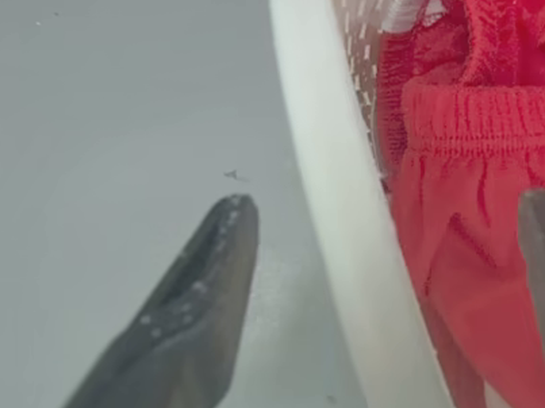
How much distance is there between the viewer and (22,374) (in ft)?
0.970

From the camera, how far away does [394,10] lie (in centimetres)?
21.1

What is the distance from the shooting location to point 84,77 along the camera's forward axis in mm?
312

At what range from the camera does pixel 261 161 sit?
0.296m

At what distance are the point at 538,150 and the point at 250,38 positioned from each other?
0.159m

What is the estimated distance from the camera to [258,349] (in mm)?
283

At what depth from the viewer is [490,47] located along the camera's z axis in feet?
0.672

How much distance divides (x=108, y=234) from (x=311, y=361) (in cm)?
10.1

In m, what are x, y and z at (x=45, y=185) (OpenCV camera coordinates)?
(-0.094, -0.008, 0.307)

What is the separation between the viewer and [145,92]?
0.308 m

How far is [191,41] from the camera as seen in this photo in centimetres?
30.8

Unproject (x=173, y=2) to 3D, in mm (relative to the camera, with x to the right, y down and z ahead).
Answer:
(-43, -92, 312)
